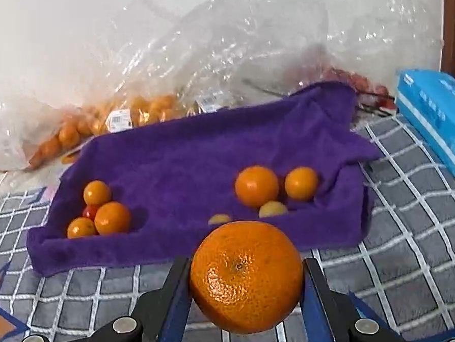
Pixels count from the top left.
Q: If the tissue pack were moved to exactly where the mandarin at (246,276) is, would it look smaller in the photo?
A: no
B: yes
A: A: no
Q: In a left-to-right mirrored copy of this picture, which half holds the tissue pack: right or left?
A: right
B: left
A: B: left
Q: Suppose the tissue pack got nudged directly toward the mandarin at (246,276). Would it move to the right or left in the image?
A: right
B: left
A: B: left
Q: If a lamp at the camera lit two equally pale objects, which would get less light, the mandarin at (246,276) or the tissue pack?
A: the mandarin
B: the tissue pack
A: B: the tissue pack
